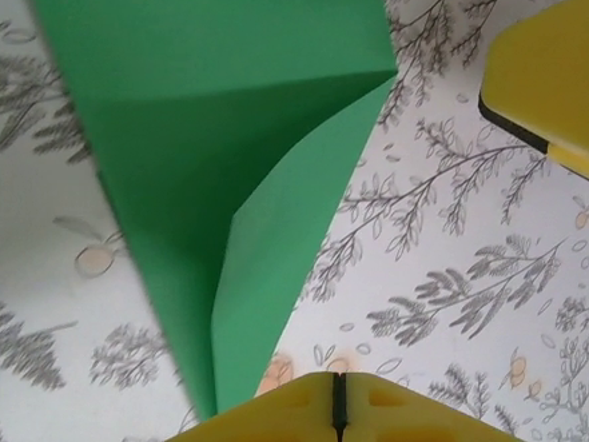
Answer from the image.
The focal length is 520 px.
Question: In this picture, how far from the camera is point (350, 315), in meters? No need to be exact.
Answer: It's roughly 0.18 m from the lens.

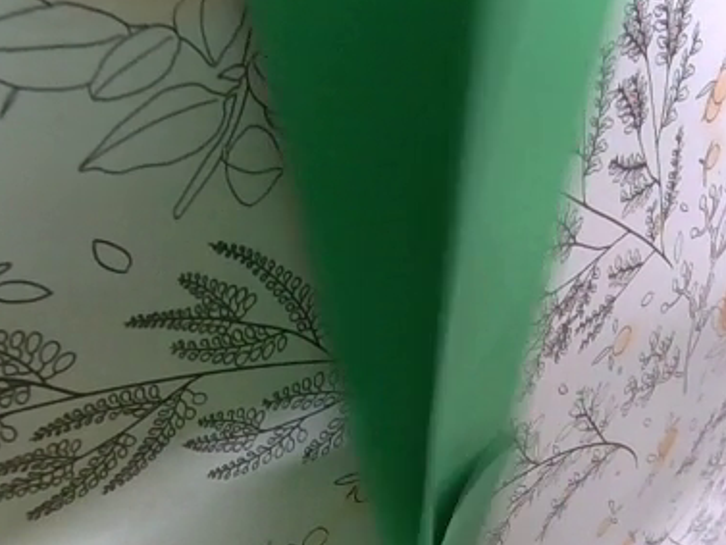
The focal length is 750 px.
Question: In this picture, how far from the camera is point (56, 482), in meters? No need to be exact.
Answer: It's roughly 0.09 m from the lens.

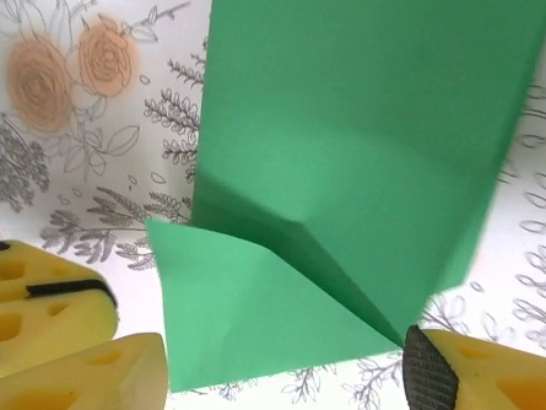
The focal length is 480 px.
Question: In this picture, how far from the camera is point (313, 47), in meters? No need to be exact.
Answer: It's roughly 0.14 m from the lens.

